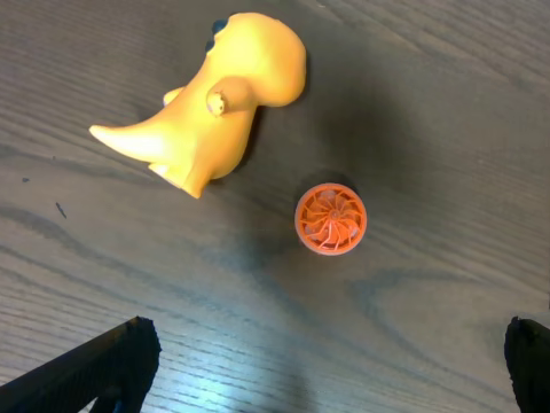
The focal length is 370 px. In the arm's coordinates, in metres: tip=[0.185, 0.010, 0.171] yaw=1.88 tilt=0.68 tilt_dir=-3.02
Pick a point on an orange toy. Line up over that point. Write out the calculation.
Orange toy: at (189, 139)
Spot straight below the gripper: (288, 303)
Offset right in the image ≈ -0.066 m
Offset up in the image ≈ 0.099 m
Image right, in the arm's axes = (cos(yaw), sin(yaw)) = (cos(1.88), sin(1.88)) = (-0.304, 0.953)
Image up, in the arm's axes = (-sin(yaw), cos(yaw)) = (-0.953, -0.304)
Move = offset right × image right + offset up × image up = -0.066 × (-0.304, 0.953) + 0.099 × (-0.953, -0.304) = (-0.074, -0.093) m
New position = tip + move = (0.185, 0.010) + (-0.074, -0.093) = (0.111, -0.083) m
Distance to move = √((-0.074)² + (-0.093)²) = 0.119 m
Lined up before moving (within 0.02 m)? 0.119 ≥ 0.02, so no
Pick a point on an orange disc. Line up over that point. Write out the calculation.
Orange disc: at (331, 210)
Spot straight below the gripper: (288, 303)
Offset right in the image ≈ 0.027 m
Offset up in the image ≈ 0.065 m
Image right, in the arm's axes = (cos(yaw), sin(yaw)) = (cos(1.88), sin(1.88)) = (-0.304, 0.953)
Image up, in the arm's axes = (-sin(yaw), cos(yaw)) = (-0.953, -0.304)
Move = offset right × image right + offset up × image up = 0.027 × (-0.304, 0.953) + 0.065 × (-0.953, -0.304) = (-0.070, 0.006) m
New position = tip + move = (0.185, 0.010) + (-0.070, 0.006) = (0.115, 0.016) m
Distance to move = √((-0.070)² + 0.006²) = 0.070 m
Lined up before moving (within 0.02 m)? 0.070 ≥ 0.02, so no
